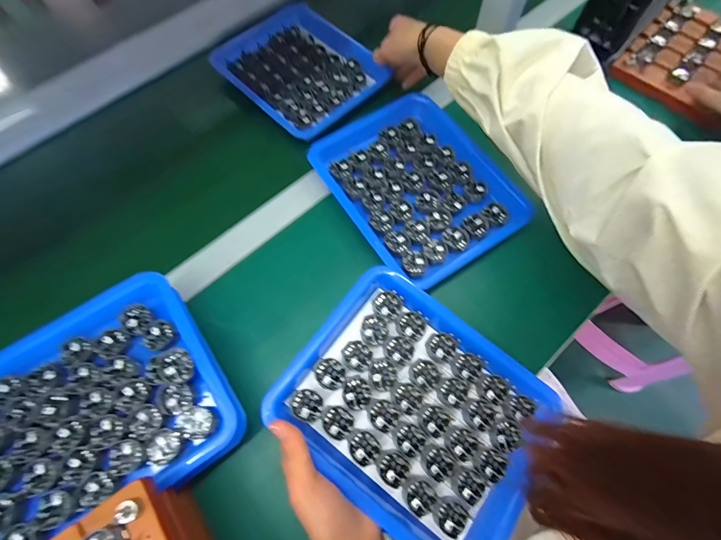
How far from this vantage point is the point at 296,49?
51.8 centimetres

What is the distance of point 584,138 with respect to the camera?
270 mm

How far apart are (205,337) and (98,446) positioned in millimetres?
114

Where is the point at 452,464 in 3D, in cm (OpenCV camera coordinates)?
(7.9, 16.6, 30.1)

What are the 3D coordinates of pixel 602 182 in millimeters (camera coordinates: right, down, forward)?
(183, -66, 267)

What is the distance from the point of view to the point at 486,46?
31.8cm

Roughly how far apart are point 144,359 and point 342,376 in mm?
176

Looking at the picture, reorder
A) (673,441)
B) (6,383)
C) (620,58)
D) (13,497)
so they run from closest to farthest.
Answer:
(673,441), (13,497), (6,383), (620,58)

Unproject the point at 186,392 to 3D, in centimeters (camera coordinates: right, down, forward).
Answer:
(-14.8, 10.4, 30.0)

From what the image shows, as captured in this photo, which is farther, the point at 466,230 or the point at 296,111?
the point at 296,111

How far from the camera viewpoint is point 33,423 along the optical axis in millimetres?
291

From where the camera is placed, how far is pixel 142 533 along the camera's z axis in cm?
22.6

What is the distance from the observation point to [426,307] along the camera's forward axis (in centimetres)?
33.3

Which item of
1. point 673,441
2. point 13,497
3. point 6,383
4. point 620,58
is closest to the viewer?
point 673,441

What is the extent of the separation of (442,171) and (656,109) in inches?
12.63

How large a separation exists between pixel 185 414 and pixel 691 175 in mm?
399

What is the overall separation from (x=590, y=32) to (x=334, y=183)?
41.1 cm

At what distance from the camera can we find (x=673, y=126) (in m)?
0.469

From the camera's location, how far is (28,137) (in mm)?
1373

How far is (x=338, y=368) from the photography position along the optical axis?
0.314m

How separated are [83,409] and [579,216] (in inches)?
17.34

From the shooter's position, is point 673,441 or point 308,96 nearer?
point 673,441

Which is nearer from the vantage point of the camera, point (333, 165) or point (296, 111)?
point (333, 165)
